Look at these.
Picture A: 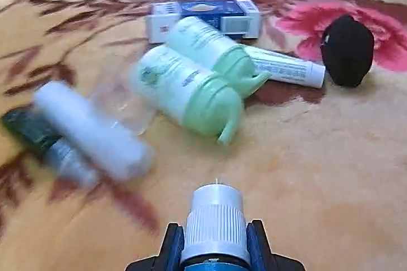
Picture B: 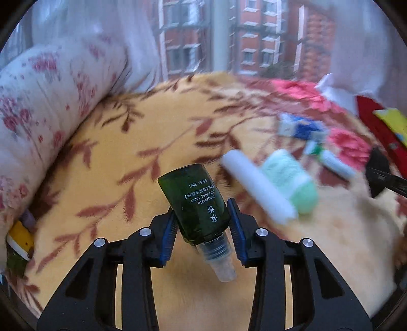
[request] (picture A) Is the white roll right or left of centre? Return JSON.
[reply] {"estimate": "left"}
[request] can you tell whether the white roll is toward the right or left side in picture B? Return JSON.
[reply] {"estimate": "right"}
